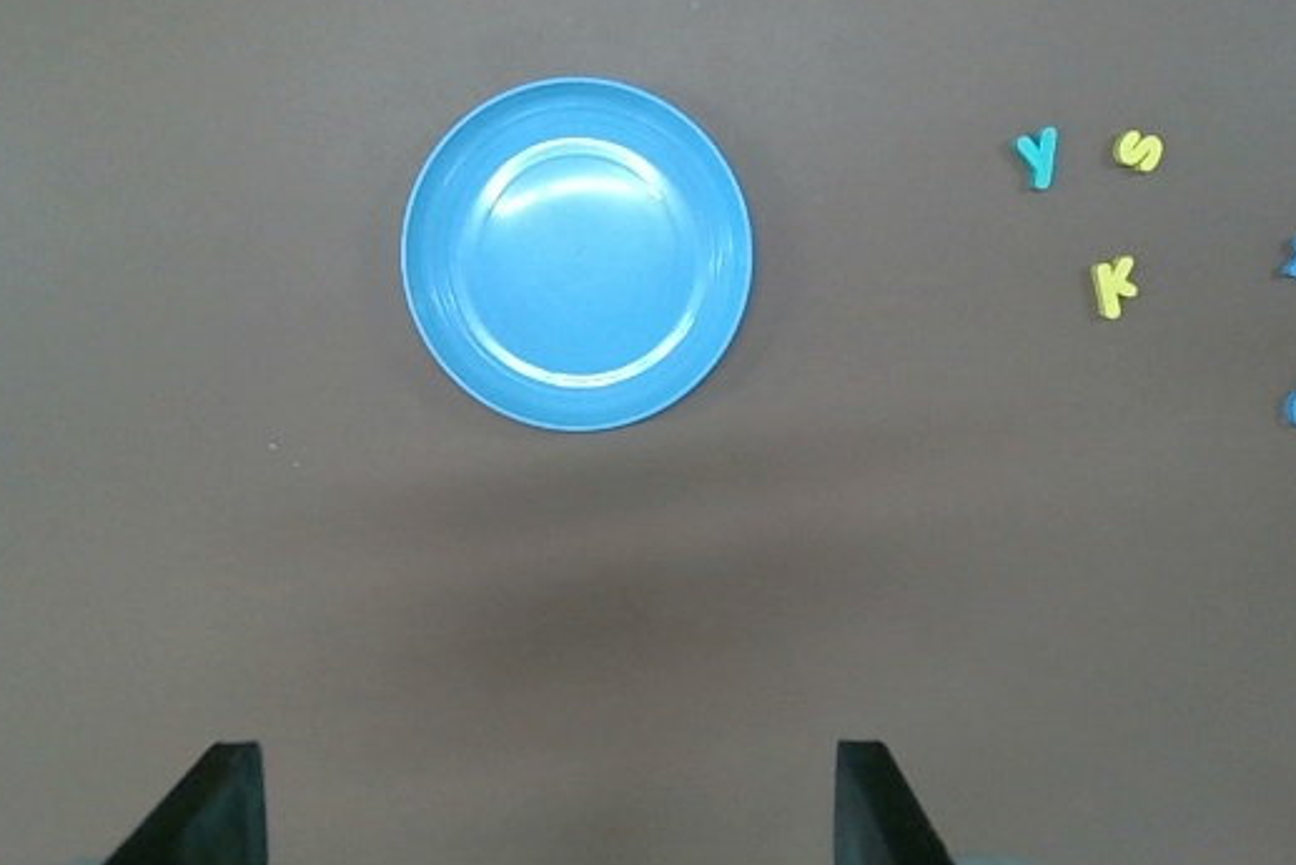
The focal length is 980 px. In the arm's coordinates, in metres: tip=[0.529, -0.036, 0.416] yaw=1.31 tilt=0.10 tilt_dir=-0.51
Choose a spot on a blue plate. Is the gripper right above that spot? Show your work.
Blue plate: at (575, 241)
Where the gripper would land: (614, 373)
Gap right in the picture ≈ -0.021 m
Gap up in the picture ≈ 0.076 m
Picture right, in the arm's axes = (cos(yaw), sin(yaw)) = (cos(1.31), sin(1.31)) = (0.258, 0.966)
Picture up, in the arm's axes = (-sin(yaw), cos(yaw)) = (-0.966, 0.258)
Move = gap right × picture right + gap up × picture up = -0.021 × (0.258, 0.966) + 0.076 × (-0.966, 0.258) = (-0.079, -0.001) m
New position = tip + move = (0.529, -0.036) + (-0.079, -0.001) = (0.450, -0.037) m
Distance to move = √((-0.079)² + (-0.001)²) = 0.079 m
Lined up (within 0.02 m)? 0.079 ≥ 0.02, so no
